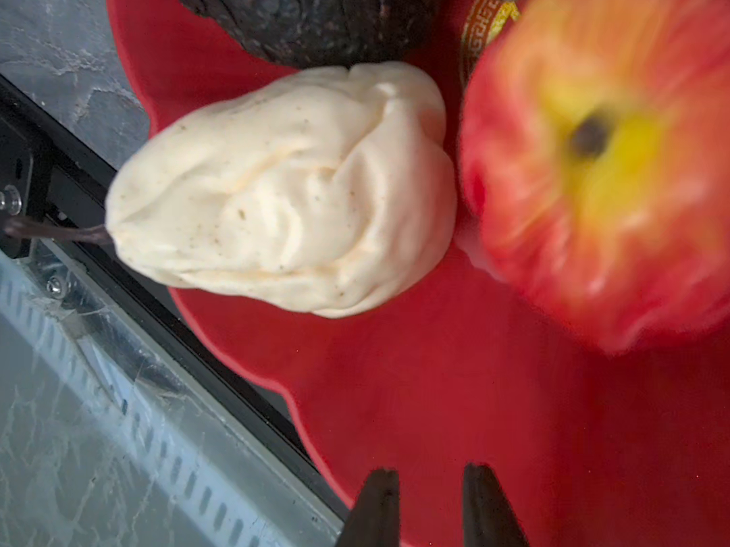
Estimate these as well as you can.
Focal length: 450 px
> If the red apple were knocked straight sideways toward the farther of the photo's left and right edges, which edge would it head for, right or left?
Left.
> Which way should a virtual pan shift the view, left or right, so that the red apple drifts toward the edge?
Left.
